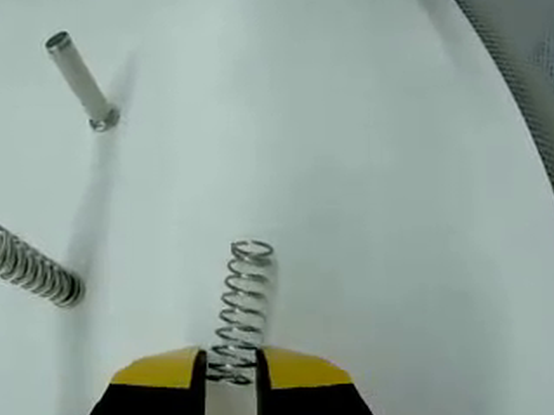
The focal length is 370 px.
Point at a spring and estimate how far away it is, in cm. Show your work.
Position in the image: (245, 297)
Edges: (222, 308), (266, 317)
Span in pixels = √((266 − 222)² + (317 − 308)²) = 45 px
Real span ≈ 1.7 cm
Distance from the camera = focal length × real span ÷ span in pixels = 370 × 1.7 ÷ 45 = 14.0 cm
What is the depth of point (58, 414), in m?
0.120
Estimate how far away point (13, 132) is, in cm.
20.2
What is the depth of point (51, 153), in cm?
18.7
